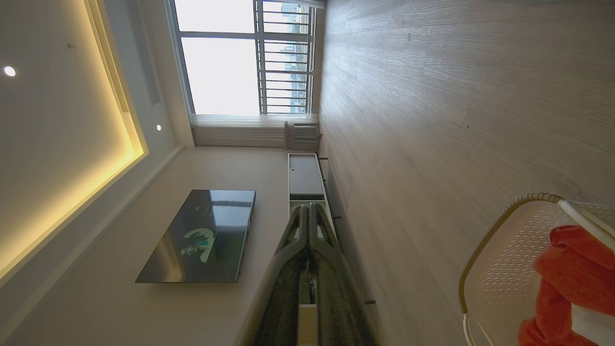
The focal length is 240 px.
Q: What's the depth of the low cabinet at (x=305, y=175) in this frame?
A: approx. 2.43 m
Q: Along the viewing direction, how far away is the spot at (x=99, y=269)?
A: approx. 1.91 m
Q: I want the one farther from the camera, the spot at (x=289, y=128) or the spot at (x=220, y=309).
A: the spot at (x=289, y=128)
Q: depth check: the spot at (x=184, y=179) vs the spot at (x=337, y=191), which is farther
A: the spot at (x=184, y=179)
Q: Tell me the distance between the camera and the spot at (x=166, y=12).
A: approx. 3.09 m
